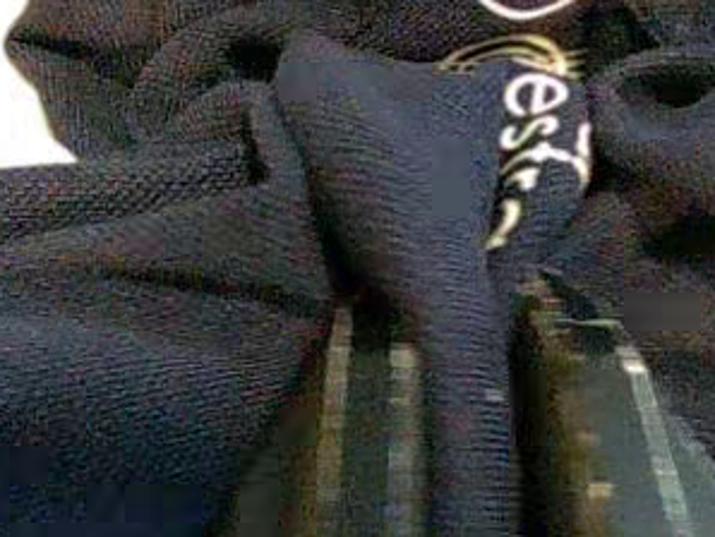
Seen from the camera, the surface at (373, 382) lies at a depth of 8 cm.
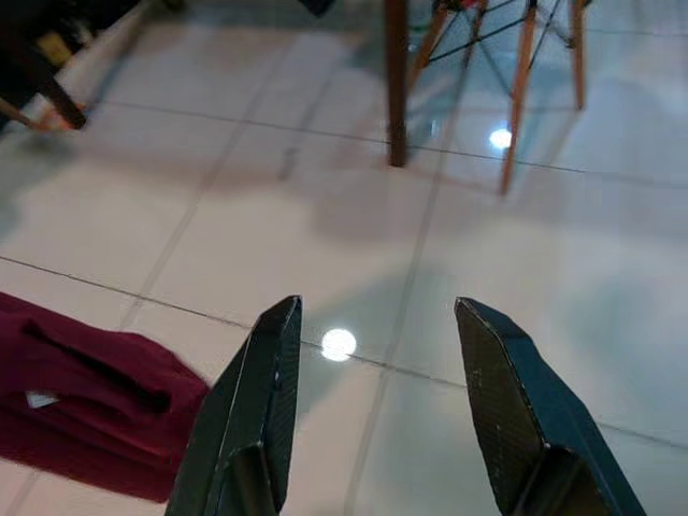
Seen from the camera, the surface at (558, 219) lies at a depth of 93 cm.
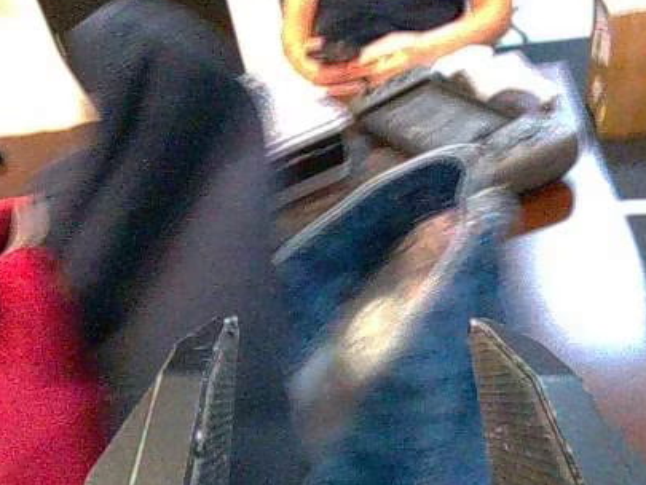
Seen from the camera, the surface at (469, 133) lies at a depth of 46 cm.
